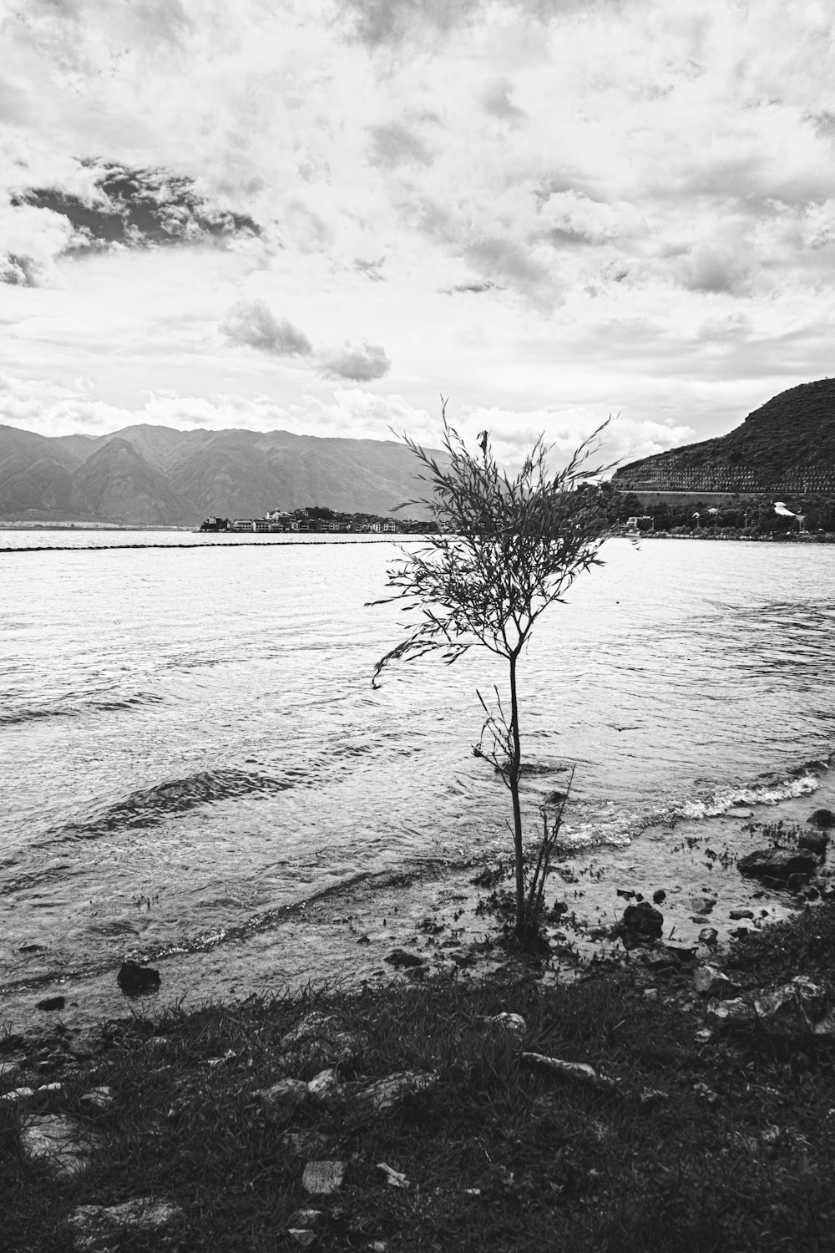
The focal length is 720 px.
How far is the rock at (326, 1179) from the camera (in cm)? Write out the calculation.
Opposite edges: (301, 1177), (343, 1177)
Real span ≈ 35.5 cm
Apparent span = 343 - 301 = 42 px
Distance = focal length · real span / apparent span = 720 · 35.5 / 42 = 608.6 cm
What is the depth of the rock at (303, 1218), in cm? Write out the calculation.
Opposite edges: (290, 1216), (321, 1218)
Real span ≈ 24.5 cm
Apparent span = √((321 - 290)² + (1218 - 1216)²) = 31 px
Distance = focal length · real span / apparent span = 720 · 24.5 / 31 = 569.0 cm
